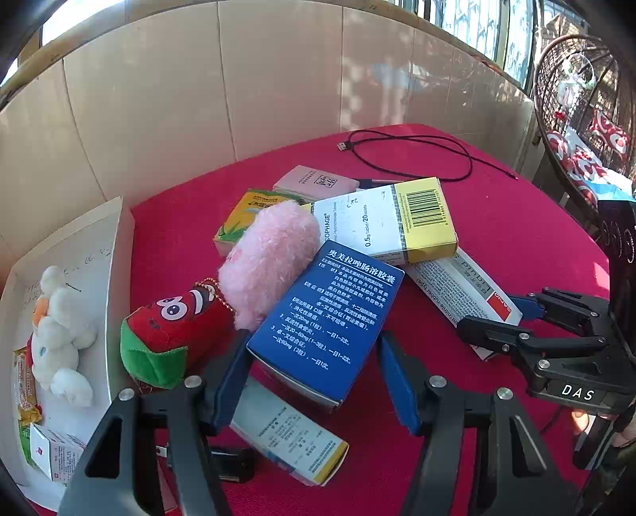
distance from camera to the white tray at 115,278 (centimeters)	15
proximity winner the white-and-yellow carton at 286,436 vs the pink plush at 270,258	white-and-yellow carton
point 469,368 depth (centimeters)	14
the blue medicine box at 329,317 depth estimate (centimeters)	11
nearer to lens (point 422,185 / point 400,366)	point 400,366
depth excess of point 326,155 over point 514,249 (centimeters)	11
